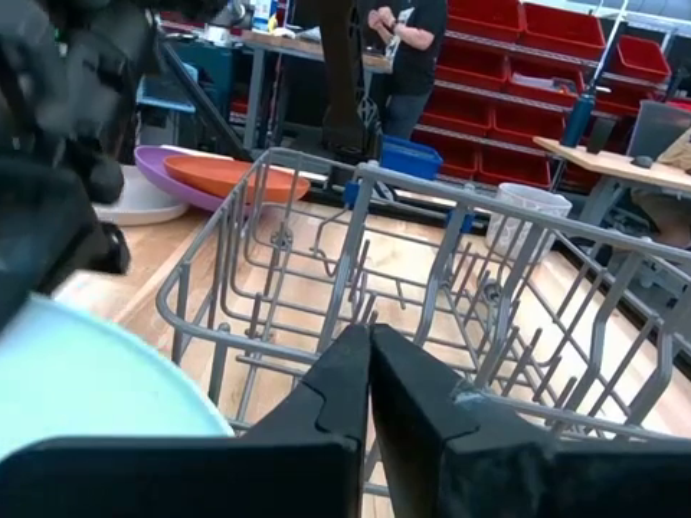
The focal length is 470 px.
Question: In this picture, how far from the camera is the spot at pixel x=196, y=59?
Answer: 2463 mm

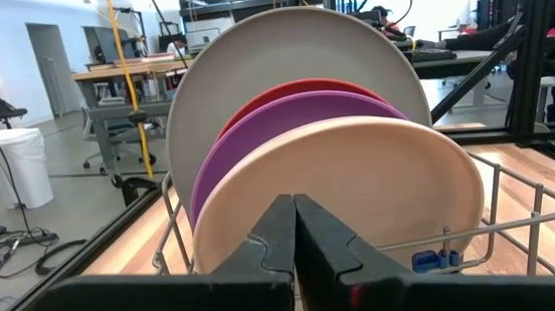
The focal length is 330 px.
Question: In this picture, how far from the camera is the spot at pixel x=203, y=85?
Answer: 325 mm

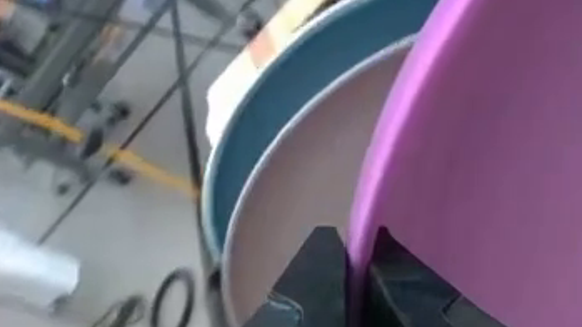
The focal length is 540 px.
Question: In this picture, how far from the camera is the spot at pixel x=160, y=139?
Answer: 2830 mm

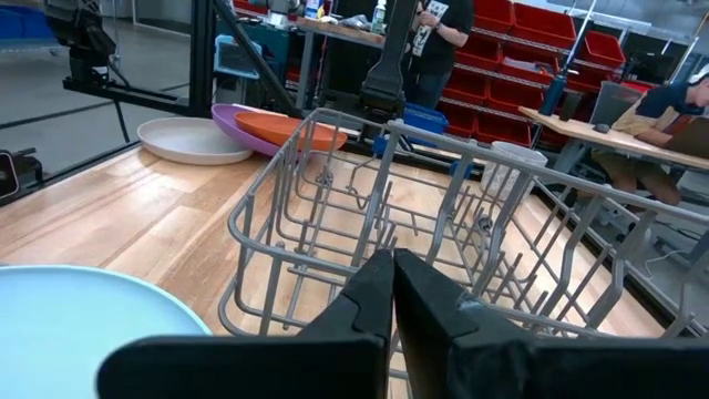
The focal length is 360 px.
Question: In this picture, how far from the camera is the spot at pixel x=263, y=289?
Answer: 334 mm

